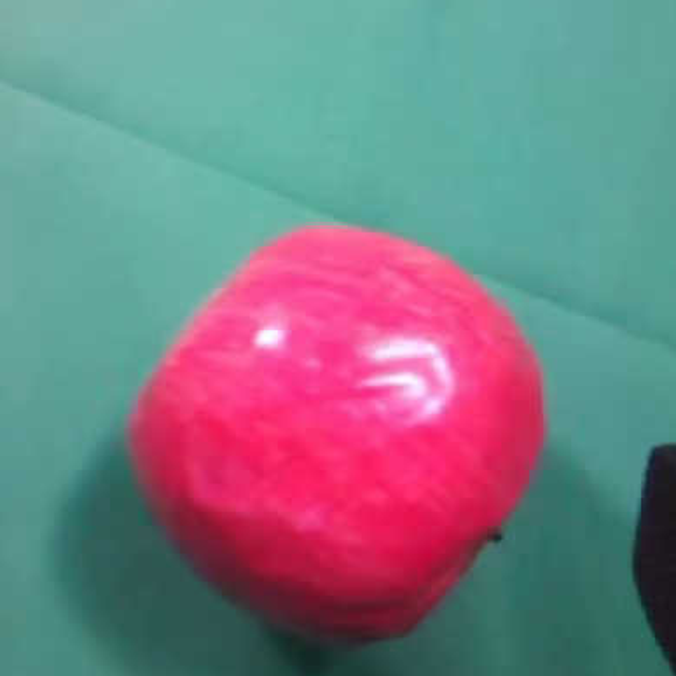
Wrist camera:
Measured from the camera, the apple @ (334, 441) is 13.8 cm away.
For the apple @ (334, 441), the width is 6.3 cm.
